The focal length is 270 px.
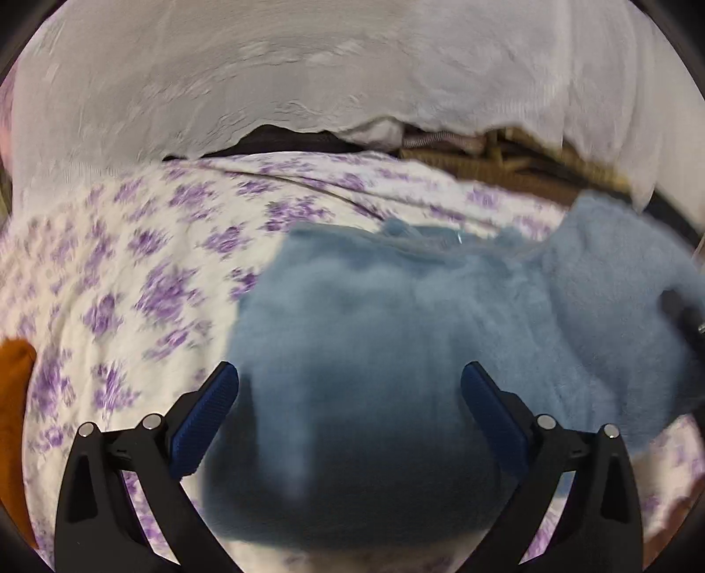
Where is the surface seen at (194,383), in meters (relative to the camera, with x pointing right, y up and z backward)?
(-0.105, -0.063, -0.155)

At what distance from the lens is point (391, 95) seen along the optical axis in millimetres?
363

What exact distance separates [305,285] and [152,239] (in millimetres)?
221

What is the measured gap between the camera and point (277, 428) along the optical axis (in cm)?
11.6

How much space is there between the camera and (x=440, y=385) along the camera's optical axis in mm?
134

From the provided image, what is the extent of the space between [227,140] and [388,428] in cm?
53.6

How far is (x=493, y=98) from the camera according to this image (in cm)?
32.2

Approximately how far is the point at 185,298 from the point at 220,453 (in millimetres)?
143

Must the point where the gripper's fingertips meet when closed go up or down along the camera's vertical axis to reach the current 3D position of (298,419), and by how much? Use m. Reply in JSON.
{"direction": "down", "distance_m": 0.028}

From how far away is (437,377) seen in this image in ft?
0.452

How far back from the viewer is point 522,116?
32.0 cm

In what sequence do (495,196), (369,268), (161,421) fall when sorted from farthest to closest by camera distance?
(495,196), (369,268), (161,421)

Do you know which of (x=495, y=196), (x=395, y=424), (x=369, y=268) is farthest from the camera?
(x=495, y=196)

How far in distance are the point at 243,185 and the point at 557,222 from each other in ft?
1.404

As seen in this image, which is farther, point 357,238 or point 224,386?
point 357,238

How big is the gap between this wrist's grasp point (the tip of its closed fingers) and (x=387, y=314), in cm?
4.3

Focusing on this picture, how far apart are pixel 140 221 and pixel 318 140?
0.332 meters

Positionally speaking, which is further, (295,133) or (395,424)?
(295,133)

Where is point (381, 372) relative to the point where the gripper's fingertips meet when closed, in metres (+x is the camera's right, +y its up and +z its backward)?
(0.017, -0.009, -0.008)

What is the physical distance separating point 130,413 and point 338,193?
29.4cm

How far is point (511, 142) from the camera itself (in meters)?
0.390

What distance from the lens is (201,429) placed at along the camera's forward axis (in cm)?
7.4

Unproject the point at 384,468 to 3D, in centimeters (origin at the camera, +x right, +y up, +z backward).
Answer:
(1.6, -8.3, -10.7)

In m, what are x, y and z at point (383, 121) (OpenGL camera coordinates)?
(0.059, 0.289, -0.402)

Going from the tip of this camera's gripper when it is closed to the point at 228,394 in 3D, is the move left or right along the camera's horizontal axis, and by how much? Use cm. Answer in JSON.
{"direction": "left", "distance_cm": 5.0}

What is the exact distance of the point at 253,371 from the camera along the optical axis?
0.130m

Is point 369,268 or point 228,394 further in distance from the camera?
point 369,268
